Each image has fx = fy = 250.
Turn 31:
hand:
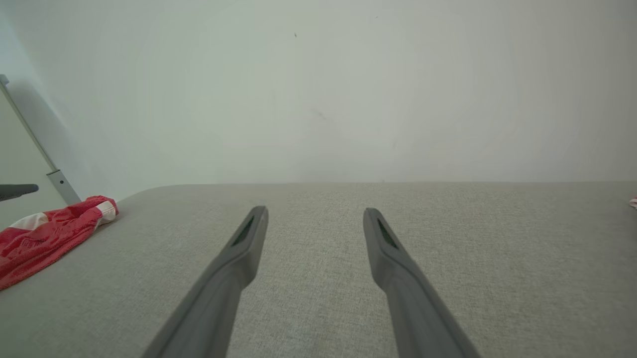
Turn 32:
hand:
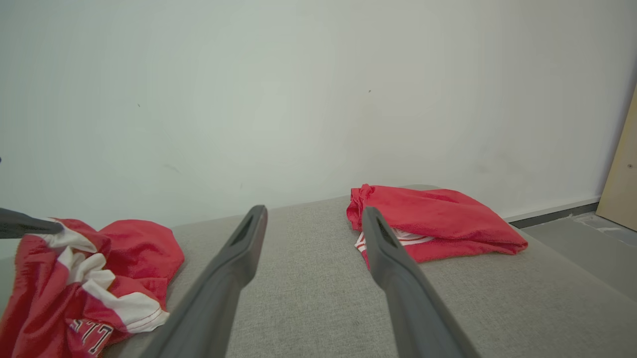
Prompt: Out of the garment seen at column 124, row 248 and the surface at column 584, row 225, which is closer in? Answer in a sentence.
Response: Looking at the garment seen at column 124, row 248 and the surface at column 584, row 225, the camera sits closer to the garment seen at column 124, row 248.

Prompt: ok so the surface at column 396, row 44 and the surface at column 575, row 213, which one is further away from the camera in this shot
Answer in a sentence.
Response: Given the surface at column 396, row 44 and the surface at column 575, row 213, the farther one from the lens is the surface at column 575, row 213.

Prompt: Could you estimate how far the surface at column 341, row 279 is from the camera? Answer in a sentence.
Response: The depth of the surface at column 341, row 279 is 10.9 inches.

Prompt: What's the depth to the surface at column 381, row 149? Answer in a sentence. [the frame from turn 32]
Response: The camera sees the surface at column 381, row 149 at a depth of 26.7 inches.

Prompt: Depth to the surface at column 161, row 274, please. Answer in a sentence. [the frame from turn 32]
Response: Relative to the camera, the surface at column 161, row 274 sits at a depth of 11.5 inches.

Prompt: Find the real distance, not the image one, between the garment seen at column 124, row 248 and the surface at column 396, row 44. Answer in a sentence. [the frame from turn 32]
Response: The Euclidean distance from the garment seen at column 124, row 248 to the surface at column 396, row 44 measures 26.8 inches.

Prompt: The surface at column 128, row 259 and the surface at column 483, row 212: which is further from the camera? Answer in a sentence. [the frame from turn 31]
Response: Out of the surface at column 128, row 259 and the surface at column 483, row 212, the one further from the camera is the surface at column 128, row 259.

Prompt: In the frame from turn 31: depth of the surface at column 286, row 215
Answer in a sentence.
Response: The camera's distance to the surface at column 286, row 215 comes out to 13.2 inches.

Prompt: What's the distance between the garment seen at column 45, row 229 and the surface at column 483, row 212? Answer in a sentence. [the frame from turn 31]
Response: A straight line from the garment seen at column 45, row 229 to the surface at column 483, row 212 would be 23.4 inches long.

